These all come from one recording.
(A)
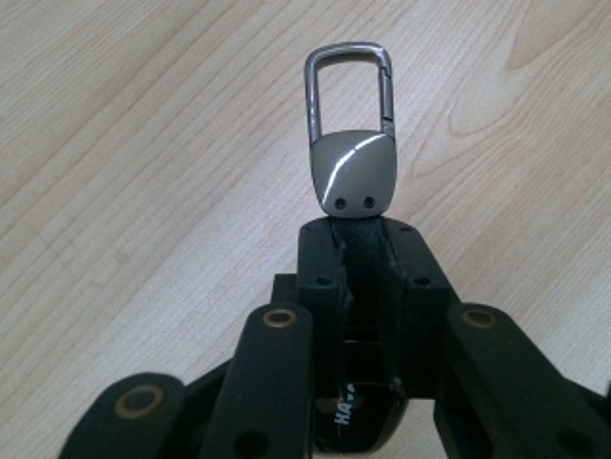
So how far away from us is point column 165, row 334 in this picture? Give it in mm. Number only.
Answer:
182
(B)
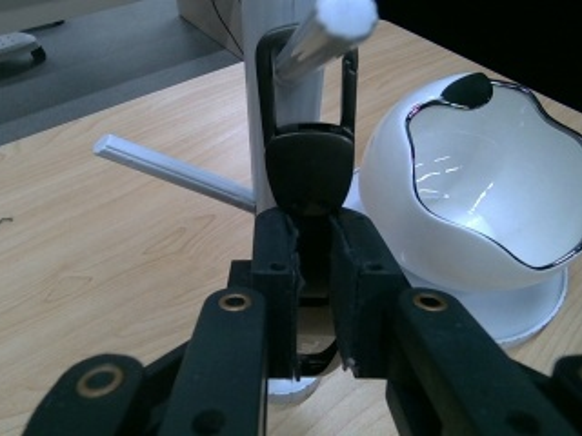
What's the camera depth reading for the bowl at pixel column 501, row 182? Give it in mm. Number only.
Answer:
281
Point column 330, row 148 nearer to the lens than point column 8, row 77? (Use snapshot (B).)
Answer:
Yes.
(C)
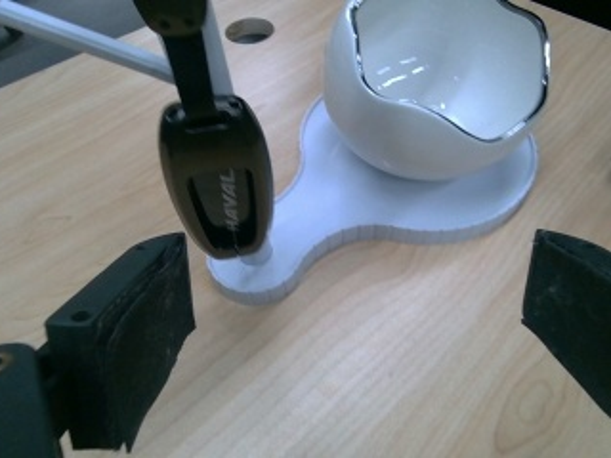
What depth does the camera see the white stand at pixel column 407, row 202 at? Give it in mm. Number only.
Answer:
264
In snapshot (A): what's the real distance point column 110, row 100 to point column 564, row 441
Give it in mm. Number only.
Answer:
215
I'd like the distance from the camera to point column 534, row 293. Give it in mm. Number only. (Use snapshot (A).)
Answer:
174
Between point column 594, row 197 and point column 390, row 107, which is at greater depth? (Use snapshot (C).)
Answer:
point column 594, row 197
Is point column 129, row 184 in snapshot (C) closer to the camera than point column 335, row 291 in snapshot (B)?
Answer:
No.
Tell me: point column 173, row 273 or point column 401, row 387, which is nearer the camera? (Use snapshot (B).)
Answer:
point column 401, row 387
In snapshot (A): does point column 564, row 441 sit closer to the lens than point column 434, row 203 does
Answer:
Yes.
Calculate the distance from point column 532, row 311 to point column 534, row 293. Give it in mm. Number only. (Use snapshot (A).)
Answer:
7
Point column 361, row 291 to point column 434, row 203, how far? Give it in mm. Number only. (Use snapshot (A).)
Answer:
88
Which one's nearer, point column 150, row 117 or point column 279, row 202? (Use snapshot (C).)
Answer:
point column 279, row 202
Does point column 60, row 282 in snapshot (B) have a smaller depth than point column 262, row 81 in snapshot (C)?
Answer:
Yes.
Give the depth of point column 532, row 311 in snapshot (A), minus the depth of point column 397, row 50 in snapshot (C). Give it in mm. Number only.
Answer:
-110
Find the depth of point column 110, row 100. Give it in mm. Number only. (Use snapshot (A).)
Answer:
200
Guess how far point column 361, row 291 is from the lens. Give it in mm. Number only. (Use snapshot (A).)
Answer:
111
